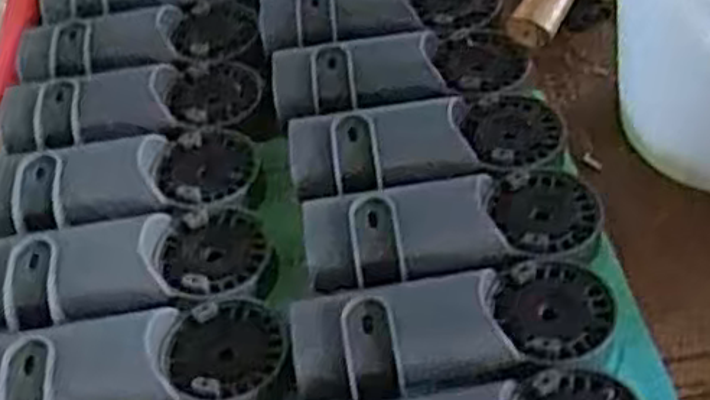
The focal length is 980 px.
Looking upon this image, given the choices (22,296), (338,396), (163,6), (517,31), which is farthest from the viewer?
(163,6)

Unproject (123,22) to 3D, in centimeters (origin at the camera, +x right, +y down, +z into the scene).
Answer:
(-16.2, -12.4, 69.8)

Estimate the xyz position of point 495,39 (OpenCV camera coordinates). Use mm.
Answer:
(94, -107, 654)

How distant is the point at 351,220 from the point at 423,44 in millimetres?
158

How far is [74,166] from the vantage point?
593mm

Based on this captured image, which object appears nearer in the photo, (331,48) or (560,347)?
(560,347)

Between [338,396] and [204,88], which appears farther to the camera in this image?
[204,88]

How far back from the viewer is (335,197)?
0.55m

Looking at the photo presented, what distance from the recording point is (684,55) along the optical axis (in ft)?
1.59

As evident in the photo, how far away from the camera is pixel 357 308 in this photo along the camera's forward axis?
0.49 meters

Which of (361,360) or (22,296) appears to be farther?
(22,296)

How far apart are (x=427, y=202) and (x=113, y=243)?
17.6 centimetres

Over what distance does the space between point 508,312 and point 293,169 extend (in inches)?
6.28

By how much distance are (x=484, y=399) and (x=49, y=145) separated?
32.5cm

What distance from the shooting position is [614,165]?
600 mm

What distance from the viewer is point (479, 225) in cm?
53.1

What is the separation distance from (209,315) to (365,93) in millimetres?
182

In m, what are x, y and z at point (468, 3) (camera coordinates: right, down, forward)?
(0.079, -0.137, 0.683)

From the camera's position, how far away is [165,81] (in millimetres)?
651

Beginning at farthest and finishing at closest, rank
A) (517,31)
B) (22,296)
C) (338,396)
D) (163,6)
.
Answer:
(163,6) > (517,31) > (22,296) > (338,396)

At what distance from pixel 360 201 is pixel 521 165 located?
100 millimetres

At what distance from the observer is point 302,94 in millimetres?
624

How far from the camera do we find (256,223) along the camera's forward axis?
1.855ft
